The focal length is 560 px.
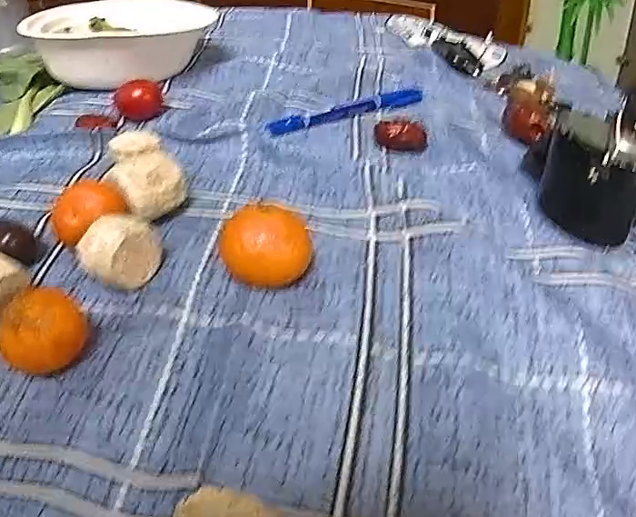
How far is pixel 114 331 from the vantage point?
0.198 meters

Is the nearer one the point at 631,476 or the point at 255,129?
the point at 631,476

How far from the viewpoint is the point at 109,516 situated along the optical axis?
0.451 feet

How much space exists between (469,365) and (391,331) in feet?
0.105

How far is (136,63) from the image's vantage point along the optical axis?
0.371 m

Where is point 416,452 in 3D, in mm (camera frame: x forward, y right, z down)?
(165, 32, 58)

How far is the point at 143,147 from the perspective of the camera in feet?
0.948

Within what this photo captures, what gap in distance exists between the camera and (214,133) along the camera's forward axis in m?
0.312

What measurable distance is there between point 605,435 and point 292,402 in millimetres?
114

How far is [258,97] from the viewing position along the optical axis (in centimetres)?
37.7

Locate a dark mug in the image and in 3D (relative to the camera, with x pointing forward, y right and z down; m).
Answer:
[597,181], at (0.249, 0.136, -0.045)

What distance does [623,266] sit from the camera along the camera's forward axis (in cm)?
25.6

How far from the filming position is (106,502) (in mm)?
141

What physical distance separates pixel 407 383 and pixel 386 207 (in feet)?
0.346

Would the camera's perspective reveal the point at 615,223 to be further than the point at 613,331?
Yes

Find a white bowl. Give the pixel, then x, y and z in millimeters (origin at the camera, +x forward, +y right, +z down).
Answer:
(115,40), at (347, -127, -157)

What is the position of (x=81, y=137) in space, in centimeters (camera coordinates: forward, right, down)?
(31.4, -13.7, -8.0)

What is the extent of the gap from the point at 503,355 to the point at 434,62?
33.8 centimetres

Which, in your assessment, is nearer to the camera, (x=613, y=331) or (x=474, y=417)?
(x=474, y=417)

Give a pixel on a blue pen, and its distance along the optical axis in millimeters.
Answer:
(342, 113), 361 millimeters
